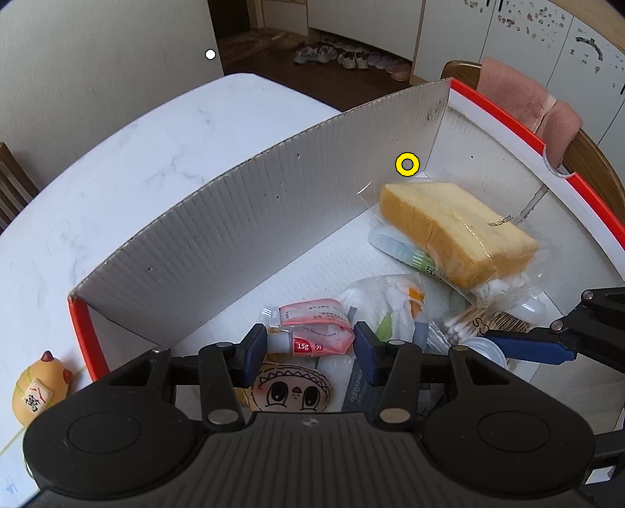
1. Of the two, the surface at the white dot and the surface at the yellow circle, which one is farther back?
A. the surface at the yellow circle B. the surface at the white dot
B
